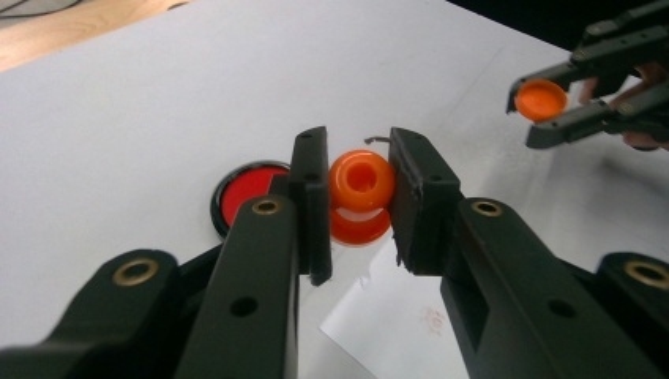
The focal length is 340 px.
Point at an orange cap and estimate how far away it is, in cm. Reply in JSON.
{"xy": [540, 97], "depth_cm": 20.4}
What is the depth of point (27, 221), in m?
0.195
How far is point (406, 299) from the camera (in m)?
0.200
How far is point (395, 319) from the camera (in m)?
0.192
